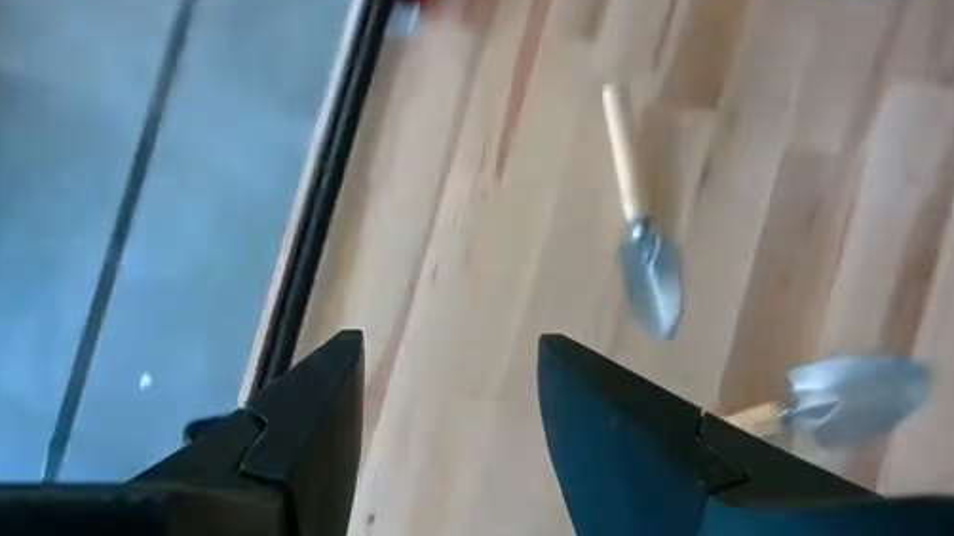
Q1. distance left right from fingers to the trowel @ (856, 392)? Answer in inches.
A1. right: 10.1

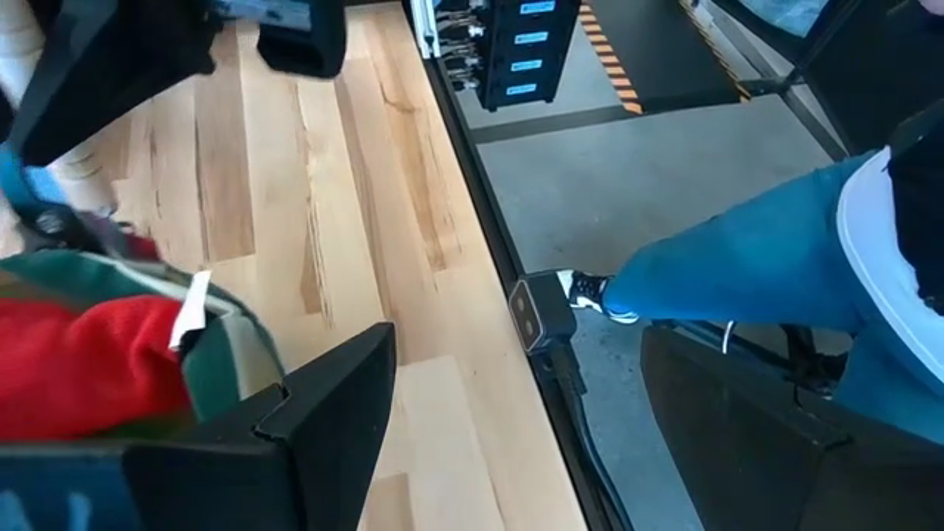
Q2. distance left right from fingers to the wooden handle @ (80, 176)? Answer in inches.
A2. left: 6.2

